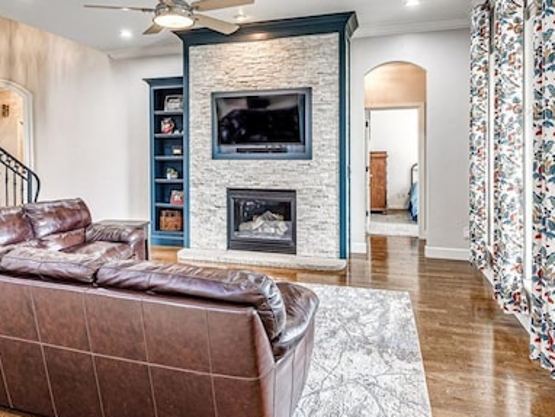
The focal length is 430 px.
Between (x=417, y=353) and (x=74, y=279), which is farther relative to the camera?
(x=417, y=353)

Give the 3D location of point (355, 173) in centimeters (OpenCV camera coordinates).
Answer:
(105, -51, 597)

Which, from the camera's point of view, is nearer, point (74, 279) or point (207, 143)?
point (74, 279)

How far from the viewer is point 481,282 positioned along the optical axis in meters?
4.73

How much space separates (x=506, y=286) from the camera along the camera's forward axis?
12.0 feet

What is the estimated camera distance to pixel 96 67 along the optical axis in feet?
21.8

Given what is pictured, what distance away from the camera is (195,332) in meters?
1.71

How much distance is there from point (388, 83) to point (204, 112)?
3.29 meters

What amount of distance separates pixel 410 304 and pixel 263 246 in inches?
80.9

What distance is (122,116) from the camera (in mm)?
6659

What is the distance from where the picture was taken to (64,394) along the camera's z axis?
2.05 metres

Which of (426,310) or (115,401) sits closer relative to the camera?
(115,401)

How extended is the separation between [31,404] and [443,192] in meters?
4.92

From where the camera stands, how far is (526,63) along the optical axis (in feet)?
11.5

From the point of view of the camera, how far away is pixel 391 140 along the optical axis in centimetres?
937

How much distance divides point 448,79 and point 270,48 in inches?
89.5

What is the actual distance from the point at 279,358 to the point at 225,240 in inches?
153

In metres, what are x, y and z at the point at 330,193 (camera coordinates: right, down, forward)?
(0.62, -0.20, 5.22)

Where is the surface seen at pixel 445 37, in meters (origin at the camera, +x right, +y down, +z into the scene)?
(2.12, -2.20, 5.38)

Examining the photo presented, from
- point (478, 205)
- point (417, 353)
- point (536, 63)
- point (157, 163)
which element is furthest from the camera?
point (157, 163)

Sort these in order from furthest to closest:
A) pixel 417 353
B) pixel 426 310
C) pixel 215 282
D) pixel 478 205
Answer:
pixel 478 205 > pixel 426 310 > pixel 417 353 > pixel 215 282

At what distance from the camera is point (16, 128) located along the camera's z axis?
8.42 metres

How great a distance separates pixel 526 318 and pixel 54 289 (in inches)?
130
